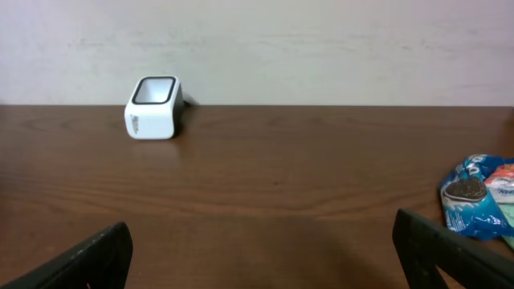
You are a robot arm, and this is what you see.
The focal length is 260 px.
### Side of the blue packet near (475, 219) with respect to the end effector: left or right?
Right.

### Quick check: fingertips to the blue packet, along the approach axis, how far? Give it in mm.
149 mm.

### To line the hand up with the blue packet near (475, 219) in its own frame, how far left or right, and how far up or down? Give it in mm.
Right by 238 mm, then down by 119 mm.

